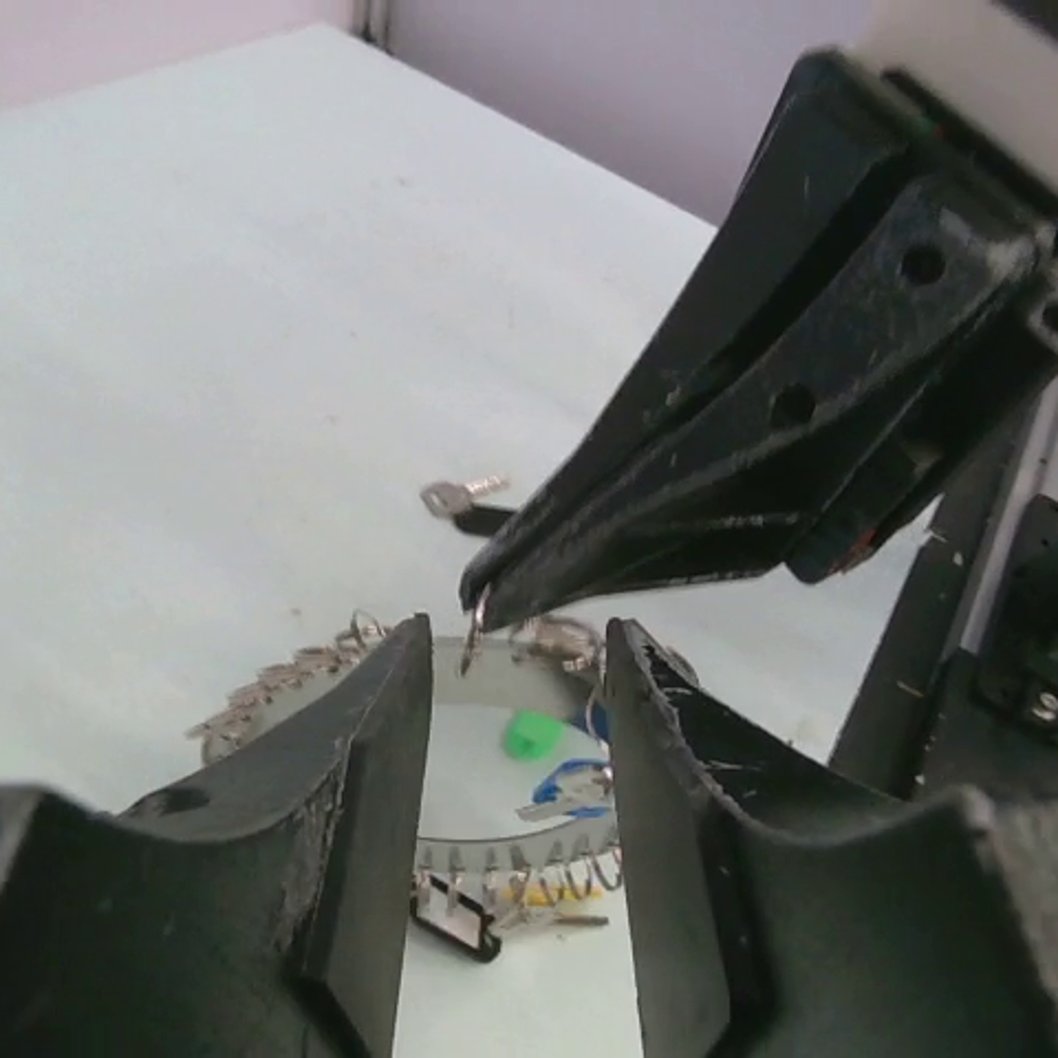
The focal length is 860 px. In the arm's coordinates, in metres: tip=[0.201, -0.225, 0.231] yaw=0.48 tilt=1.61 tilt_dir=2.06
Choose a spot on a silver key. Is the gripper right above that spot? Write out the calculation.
Silver key: at (446, 497)
Spot straight below the gripper: (388, 982)
Offset right in the picture ~ 0.007 m
Offset up in the picture ~ 0.243 m
Picture right, in the arm's axes = (cos(yaw), sin(yaw)) = (cos(0.48), sin(0.48)) = (0.887, 0.462)
Picture up, in the arm's axes = (-sin(yaw), cos(yaw)) = (-0.462, 0.887)
Move = offset right * picture right + offset up * picture up = 0.007 * (0.887, 0.462) + 0.243 * (-0.462, 0.887) = (-0.106, 0.219) m
New position = tip + move = (0.201, -0.225) + (-0.106, 0.219) = (0.095, -0.006) m
Length of the move = sqrt((-0.106)**2 + 0.219**2) = 0.243 m
Lined up (within 0.02 m)? 0.243 >= 0.02, so no
